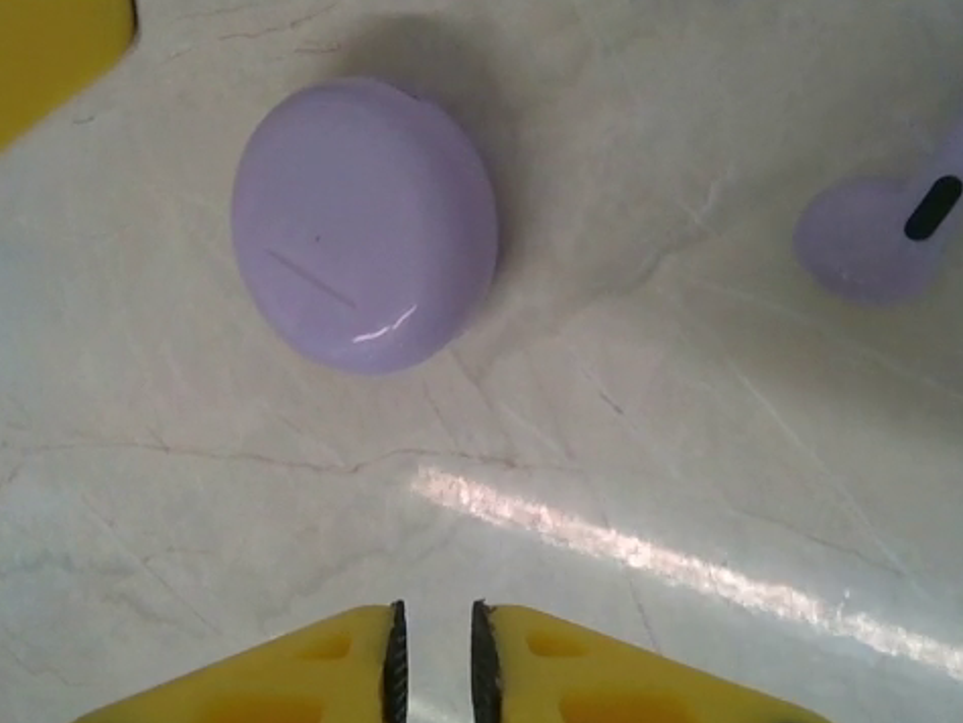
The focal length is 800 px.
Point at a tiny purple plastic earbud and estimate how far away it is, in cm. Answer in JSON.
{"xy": [874, 232], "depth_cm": 9.3}
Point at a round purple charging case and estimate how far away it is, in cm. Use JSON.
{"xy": [364, 220], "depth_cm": 12.4}
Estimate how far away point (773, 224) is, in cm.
11.1
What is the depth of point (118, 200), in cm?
18.4
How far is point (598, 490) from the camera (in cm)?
13.6
